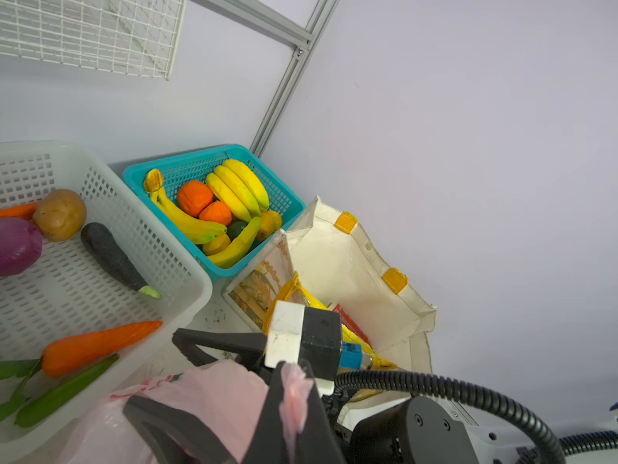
depth of point (245, 275)
I need it in inches.
Answer: It's roughly 18.9 inches from the lens.
Relative to the camera, is point (299, 56) farther off than point (43, 312)? (Y/N)
Answer: Y
I need to know which of point (412, 101) and point (323, 323) is farther from the camera.
Answer: point (412, 101)
